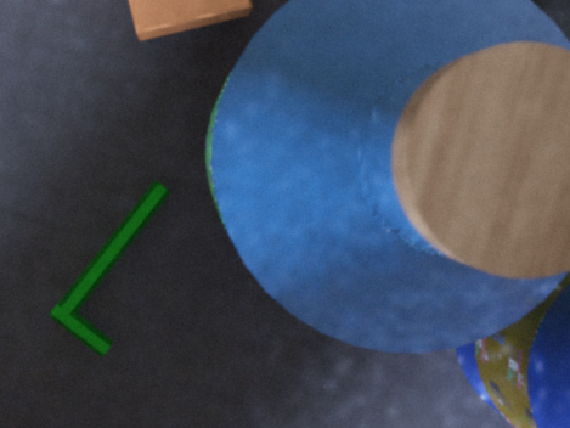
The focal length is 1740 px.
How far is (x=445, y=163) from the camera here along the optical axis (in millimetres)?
220

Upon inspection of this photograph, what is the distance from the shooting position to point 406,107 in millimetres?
234

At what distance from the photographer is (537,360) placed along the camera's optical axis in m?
0.400

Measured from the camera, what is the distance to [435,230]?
0.220 meters

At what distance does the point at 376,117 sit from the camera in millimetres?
266

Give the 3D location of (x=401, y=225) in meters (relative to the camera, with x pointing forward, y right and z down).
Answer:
(0.257, 0.017, 0.002)

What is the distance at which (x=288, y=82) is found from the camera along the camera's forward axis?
31.0 centimetres

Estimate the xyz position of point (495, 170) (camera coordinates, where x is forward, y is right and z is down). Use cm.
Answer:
(22.0, 2.7, -0.5)

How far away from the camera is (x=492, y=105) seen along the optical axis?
220 millimetres

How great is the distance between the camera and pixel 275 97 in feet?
1.025

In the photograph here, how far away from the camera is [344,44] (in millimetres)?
303

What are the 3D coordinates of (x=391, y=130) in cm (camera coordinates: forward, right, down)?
(24.5, 1.5, -1.2)

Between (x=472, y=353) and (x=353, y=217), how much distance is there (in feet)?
0.688
